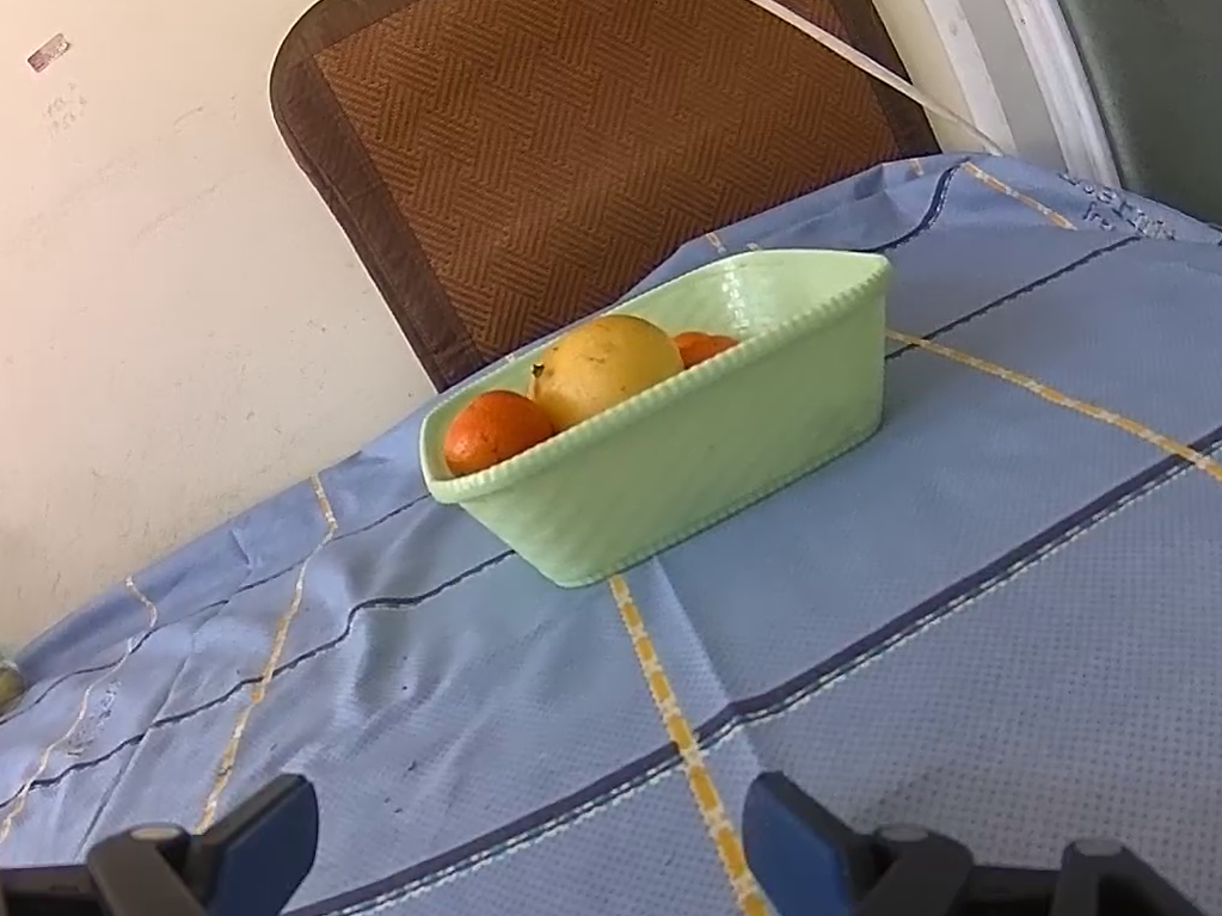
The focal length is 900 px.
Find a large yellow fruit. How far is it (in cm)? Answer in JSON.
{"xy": [608, 360], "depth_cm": 31.6}
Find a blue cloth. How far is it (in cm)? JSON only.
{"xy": [1020, 628], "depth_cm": 17.9}
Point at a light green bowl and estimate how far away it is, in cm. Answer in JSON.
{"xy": [741, 424], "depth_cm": 26.9}
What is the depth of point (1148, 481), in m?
0.192
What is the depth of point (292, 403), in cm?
58.8
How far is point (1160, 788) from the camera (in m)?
0.127
